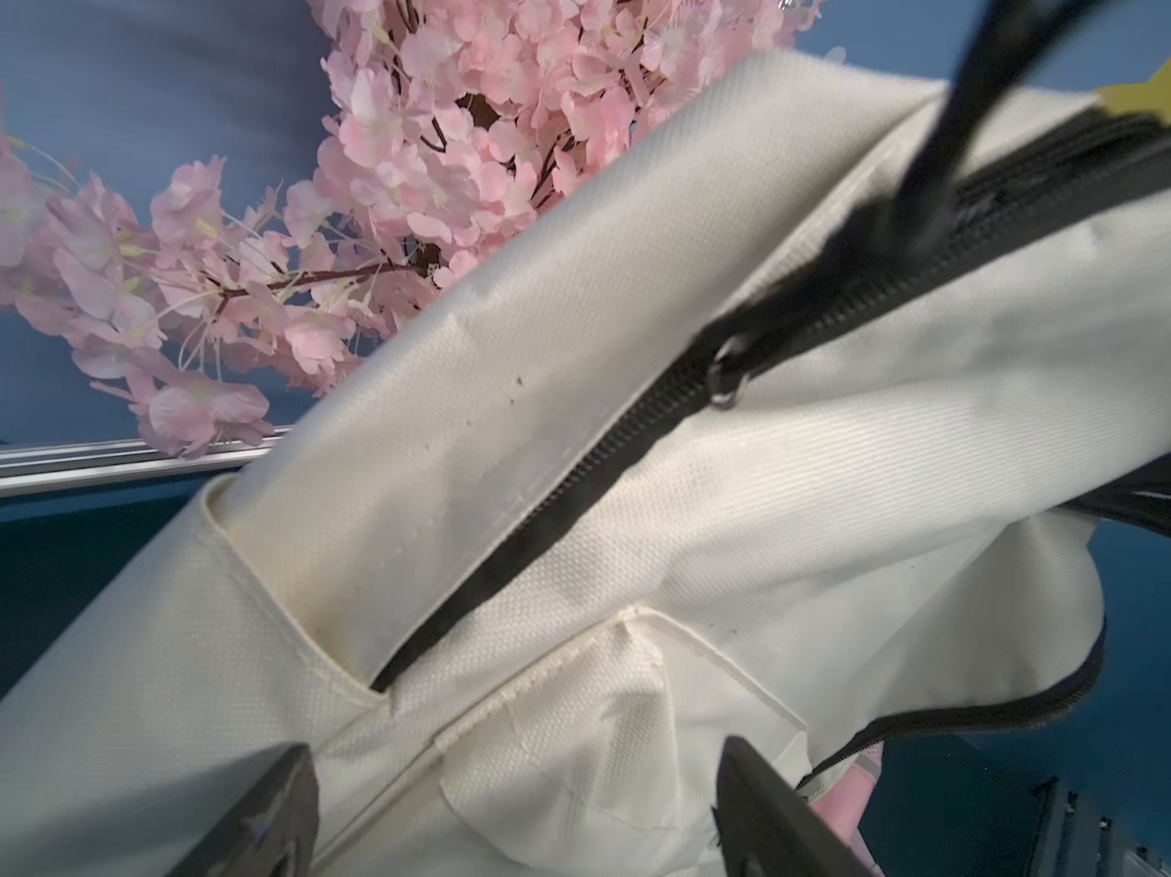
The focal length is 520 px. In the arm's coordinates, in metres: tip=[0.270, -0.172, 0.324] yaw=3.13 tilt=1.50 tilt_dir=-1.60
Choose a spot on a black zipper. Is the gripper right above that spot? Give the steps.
Black zipper: at (1106, 159)
Spot straight below the gripper: (504, 765)
Error right in the picture ≈ 0.064 m
Error up in the picture ≈ 0.033 m
Picture right, in the arm's axes = (cos(yaw), sin(yaw)) = (cos(3.13), sin(3.13)) = (-1.000, 0.012)
Picture up, in the arm's axes = (-sin(yaw), cos(yaw)) = (-0.012, -1.000)
Move = error right * picture right + error up * picture up = 0.064 * (-1.000, 0.012) + 0.033 * (-0.012, -1.000) = (-0.064, -0.032) m
New position = tip + move = (0.270, -0.172) + (-0.064, -0.032) = (0.206, -0.204) m
Distance to move = sqrt((-0.064)^2 + (-0.032)^2) = 0.072 m
Lined up (within 0.02 m)? 0.072 >= 0.02, so no
